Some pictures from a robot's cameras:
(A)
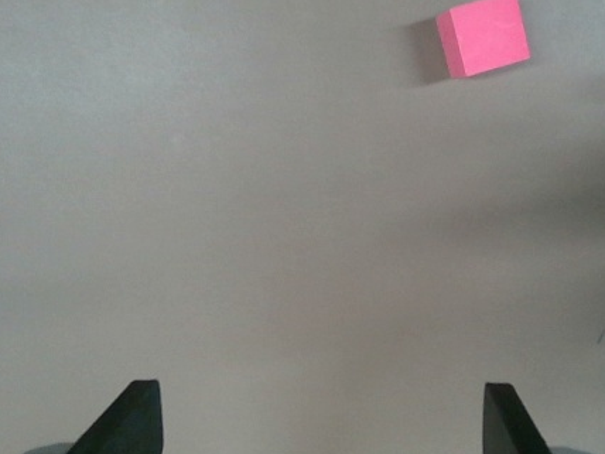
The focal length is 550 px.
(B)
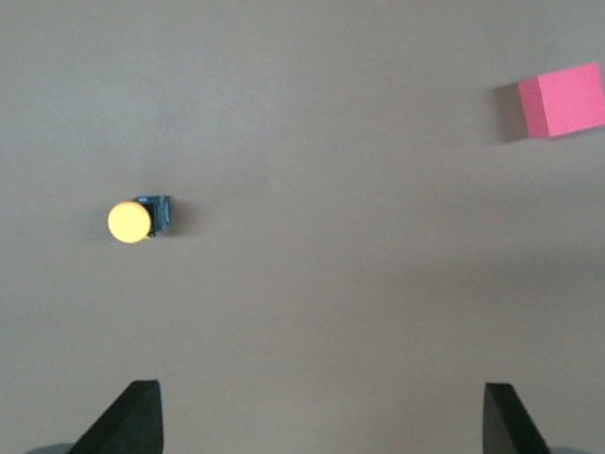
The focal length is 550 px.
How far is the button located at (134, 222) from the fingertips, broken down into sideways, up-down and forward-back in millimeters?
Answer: left: 194 mm, up: 18 mm, forward: 341 mm
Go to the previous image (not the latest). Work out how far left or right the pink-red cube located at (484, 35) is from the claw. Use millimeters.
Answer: right: 120 mm
